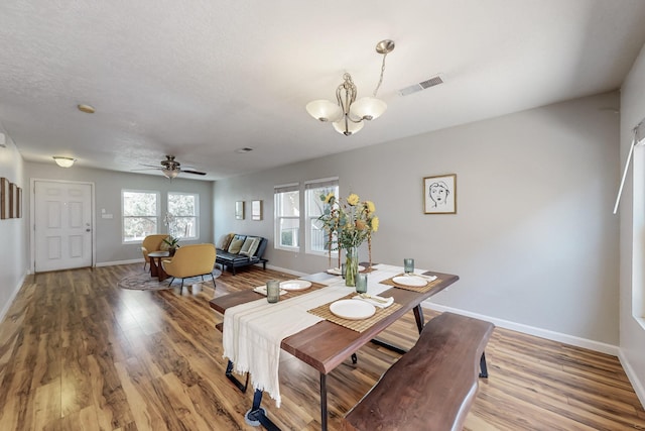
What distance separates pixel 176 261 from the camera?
414cm

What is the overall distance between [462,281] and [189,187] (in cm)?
742

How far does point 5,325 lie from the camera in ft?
9.70

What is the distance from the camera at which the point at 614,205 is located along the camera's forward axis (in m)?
2.29

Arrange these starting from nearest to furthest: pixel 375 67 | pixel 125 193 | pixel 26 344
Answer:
pixel 375 67 < pixel 26 344 < pixel 125 193

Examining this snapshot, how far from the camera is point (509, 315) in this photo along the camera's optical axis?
2838mm

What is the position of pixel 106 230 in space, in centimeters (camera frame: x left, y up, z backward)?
(528, -37, -627)

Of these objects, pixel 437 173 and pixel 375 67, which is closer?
pixel 375 67

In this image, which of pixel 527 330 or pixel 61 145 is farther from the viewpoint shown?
pixel 61 145

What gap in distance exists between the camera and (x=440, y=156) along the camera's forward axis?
3.31 meters

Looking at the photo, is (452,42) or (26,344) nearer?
(452,42)

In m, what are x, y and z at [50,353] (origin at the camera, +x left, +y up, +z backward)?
(2.51, -1.28, -2.37)

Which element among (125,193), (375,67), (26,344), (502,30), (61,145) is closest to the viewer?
(502,30)

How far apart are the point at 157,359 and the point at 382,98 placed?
3.15 m

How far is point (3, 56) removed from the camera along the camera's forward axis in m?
1.75

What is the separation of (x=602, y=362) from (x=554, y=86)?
2420 mm

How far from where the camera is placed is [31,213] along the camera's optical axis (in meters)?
5.32

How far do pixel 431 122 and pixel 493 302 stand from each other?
2.20m

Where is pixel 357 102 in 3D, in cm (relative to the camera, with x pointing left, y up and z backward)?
(-24, 76, -174)

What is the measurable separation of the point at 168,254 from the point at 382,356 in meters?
4.34

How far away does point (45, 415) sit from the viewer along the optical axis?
1.66 m

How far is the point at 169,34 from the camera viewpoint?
1566 mm

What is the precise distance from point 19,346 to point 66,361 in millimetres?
725
